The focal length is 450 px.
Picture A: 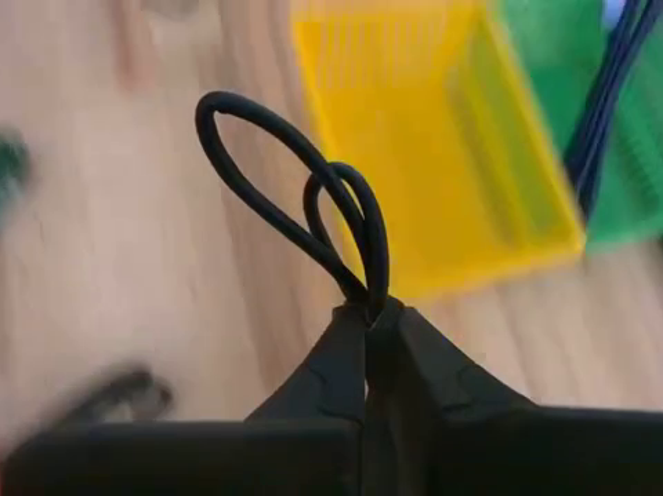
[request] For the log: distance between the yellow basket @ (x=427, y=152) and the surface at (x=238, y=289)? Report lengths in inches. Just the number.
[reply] 5.5
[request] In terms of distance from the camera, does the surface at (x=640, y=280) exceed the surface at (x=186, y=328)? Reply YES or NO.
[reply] YES
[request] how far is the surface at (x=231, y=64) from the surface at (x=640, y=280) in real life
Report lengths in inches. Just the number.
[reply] 11.5
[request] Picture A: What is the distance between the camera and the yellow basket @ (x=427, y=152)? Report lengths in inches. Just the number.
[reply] 10.8
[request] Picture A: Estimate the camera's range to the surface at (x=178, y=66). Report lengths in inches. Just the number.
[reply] 10.2
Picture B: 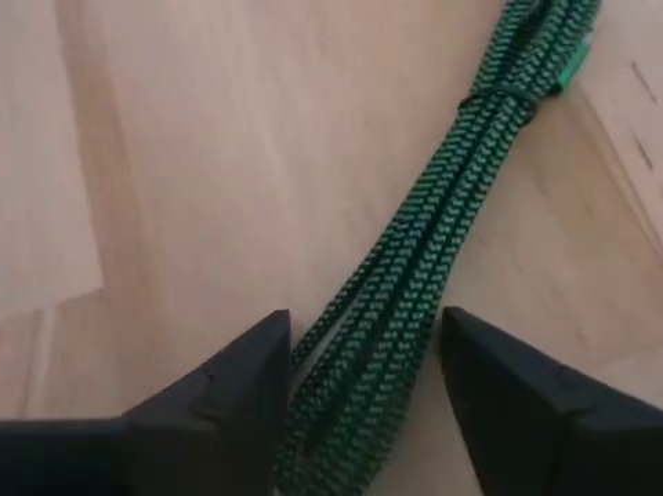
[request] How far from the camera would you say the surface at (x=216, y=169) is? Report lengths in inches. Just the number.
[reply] 4.9
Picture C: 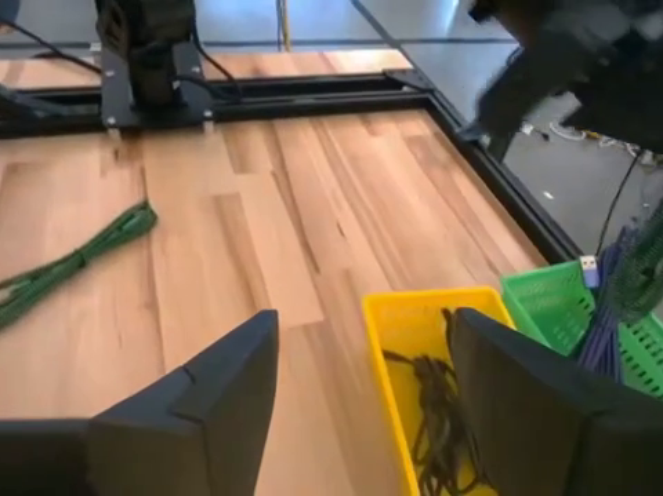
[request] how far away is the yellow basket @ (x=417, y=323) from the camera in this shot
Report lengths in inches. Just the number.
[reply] 14.3
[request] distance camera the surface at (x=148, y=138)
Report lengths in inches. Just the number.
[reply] 20.5
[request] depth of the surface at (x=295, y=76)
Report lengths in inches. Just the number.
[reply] 24.5
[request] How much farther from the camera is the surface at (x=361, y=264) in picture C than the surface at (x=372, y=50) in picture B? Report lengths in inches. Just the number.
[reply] 12.1
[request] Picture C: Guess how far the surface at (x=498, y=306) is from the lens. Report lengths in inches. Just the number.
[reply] 13.8
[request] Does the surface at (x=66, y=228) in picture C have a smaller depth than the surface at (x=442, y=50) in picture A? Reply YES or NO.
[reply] NO
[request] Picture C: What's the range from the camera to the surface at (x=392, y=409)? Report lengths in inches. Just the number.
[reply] 11.3
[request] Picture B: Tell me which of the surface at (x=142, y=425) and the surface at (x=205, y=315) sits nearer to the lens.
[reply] surface at (x=142, y=425)
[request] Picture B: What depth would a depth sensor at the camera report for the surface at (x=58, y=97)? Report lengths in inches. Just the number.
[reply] 5.3
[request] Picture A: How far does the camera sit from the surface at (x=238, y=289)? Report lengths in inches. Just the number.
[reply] 9.2
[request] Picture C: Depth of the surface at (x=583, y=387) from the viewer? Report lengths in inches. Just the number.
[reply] 2.7
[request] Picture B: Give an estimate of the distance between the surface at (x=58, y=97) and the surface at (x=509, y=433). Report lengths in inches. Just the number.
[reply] 5.9
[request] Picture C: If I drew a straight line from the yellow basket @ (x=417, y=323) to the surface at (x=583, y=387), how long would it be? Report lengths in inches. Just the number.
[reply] 11.8
